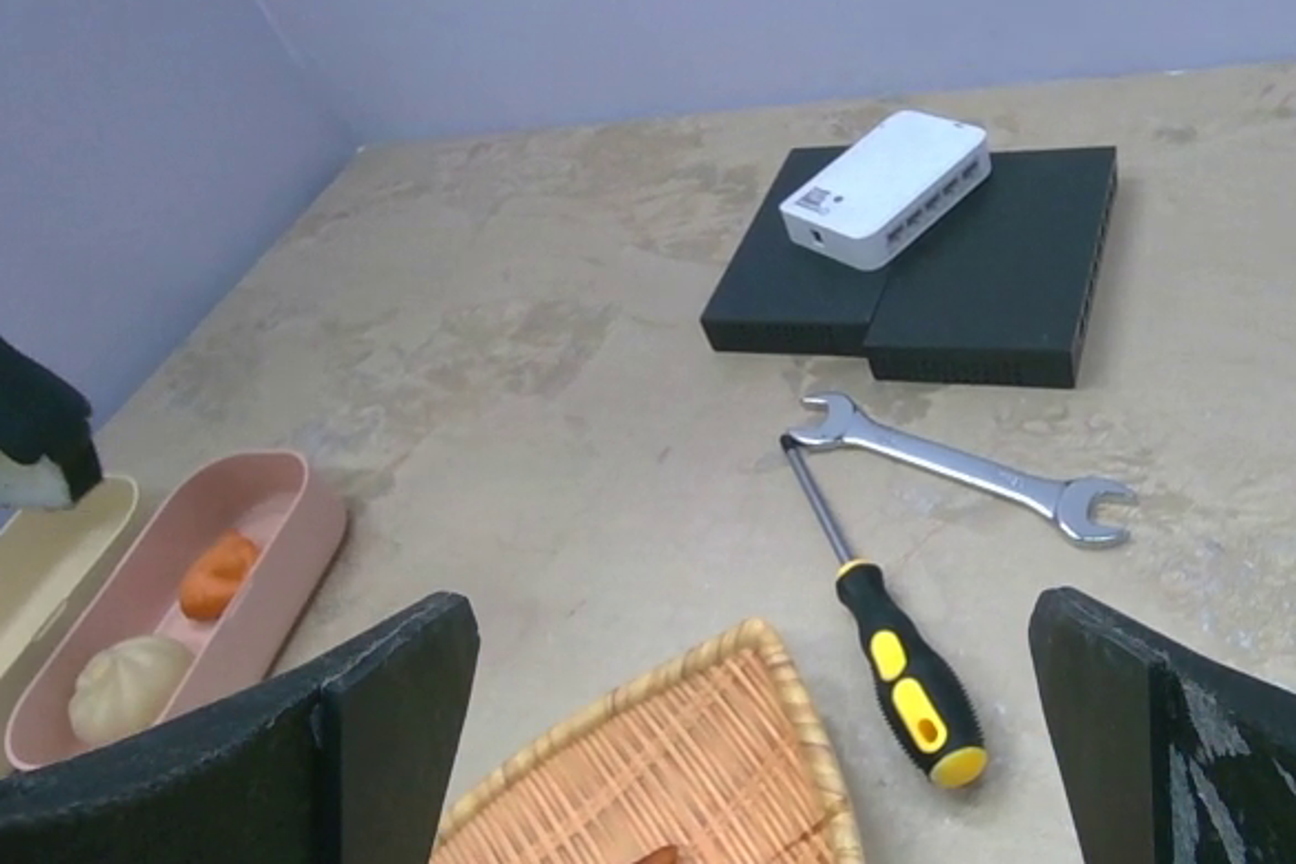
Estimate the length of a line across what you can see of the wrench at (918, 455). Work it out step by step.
Real span ≈ 13.8 cm
Endpoints: (817, 423), (1091, 511)
Apparent span = √((1091 - 817)² + (511 - 423)²) = 288 px
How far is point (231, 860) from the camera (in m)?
0.080
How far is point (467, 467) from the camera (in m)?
0.541
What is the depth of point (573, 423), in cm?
53.9
